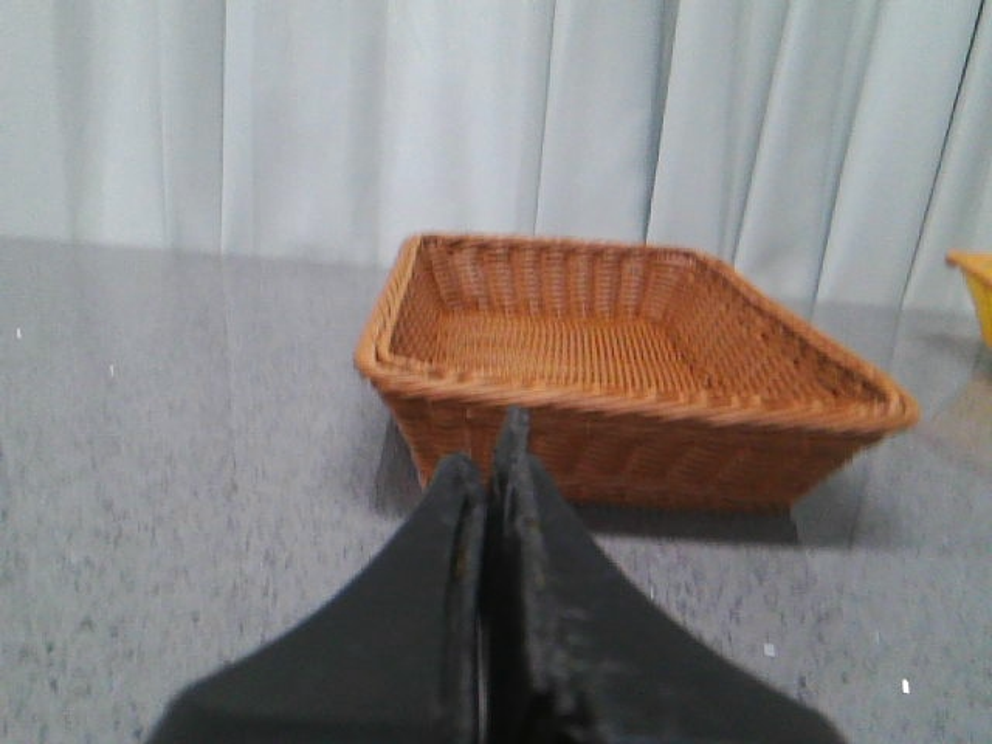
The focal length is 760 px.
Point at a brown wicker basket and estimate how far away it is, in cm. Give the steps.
Pixel: (651, 427)
Endpoints: (355, 355), (910, 395)
Size in pixels = √((910 − 355)² + (395 − 355)²) = 556 px
Real size ≈ 23.9 cm
Depth = focal length × real size ÷ size in pixels = 760 × 23.9 ÷ 556 = 32.7 cm
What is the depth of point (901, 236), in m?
0.795
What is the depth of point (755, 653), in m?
0.263
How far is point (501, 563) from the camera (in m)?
0.099
